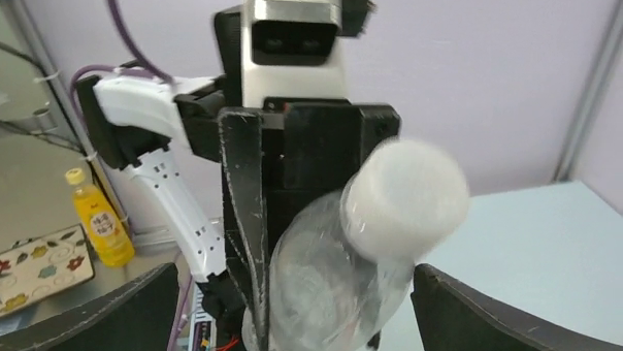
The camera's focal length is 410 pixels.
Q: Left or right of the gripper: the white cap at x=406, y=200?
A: right
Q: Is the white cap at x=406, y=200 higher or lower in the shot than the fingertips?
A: higher
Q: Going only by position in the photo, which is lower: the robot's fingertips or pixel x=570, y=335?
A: pixel x=570, y=335
